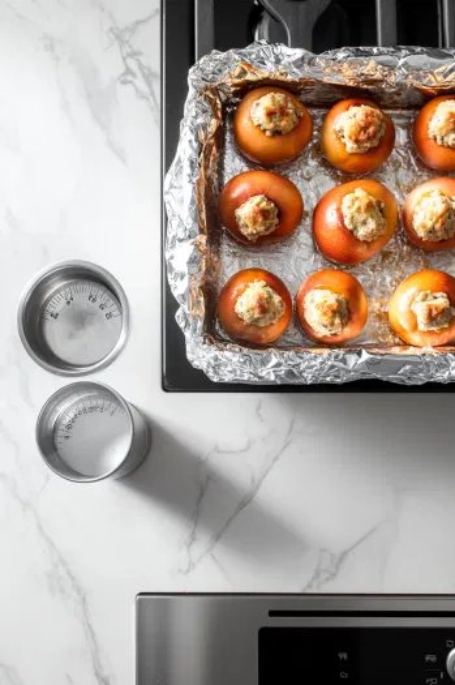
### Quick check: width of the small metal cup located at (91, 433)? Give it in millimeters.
About 79 millimeters.

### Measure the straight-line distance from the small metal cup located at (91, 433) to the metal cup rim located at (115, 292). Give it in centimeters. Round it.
Roughly 12 centimeters in a straight line.

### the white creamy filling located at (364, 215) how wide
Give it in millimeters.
Somewhere near 40 millimeters.

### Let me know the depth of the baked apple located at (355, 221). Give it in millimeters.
About 966 millimeters.

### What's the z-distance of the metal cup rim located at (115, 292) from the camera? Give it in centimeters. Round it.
Looks like 101 centimeters.

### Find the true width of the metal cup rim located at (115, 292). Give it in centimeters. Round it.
Close to 9 centimeters.

